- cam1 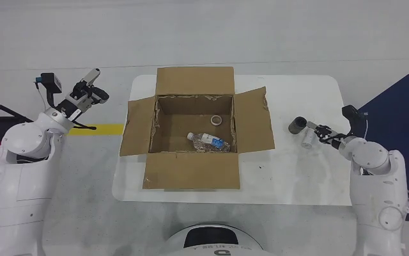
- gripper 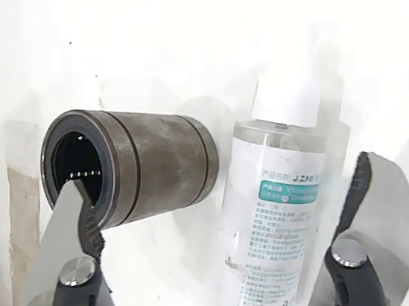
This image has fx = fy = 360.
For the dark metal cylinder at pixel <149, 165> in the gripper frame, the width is five centimetres.
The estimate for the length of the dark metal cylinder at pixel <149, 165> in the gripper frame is eight centimetres.
